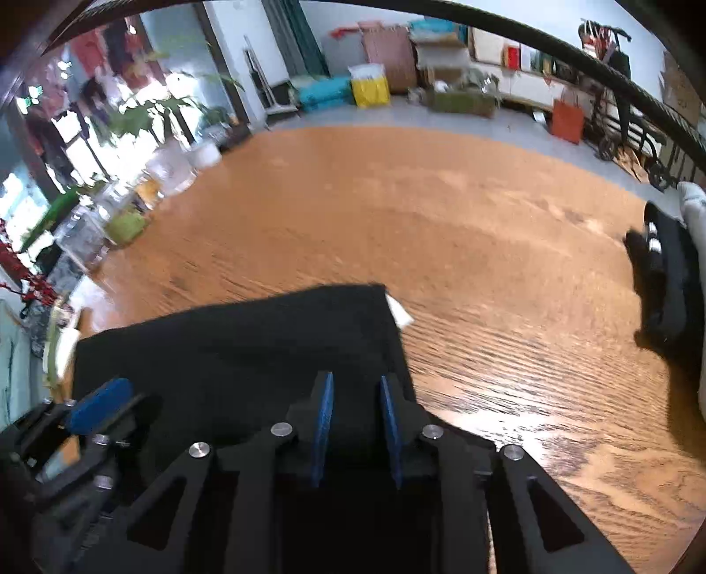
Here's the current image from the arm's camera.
| Euclidean distance the spot at x=288, y=251 to the worktop at x=441, y=212 | 15 centimeters |
| Euclidean distance the spot at x=468, y=386 to the spot at x=324, y=84 | 256 centimeters |
| Euclidean distance the spot at x=252, y=462 to the spot at x=501, y=256 | 22 centimeters |
| Euclidean distance the spot at x=342, y=332 to the spot at x=265, y=185 | 29 centimeters |
| the worktop at x=441, y=212 camera range | 24 centimeters |
| more distant: the spot at x=265, y=185 or the spot at x=324, y=84 | the spot at x=324, y=84 |
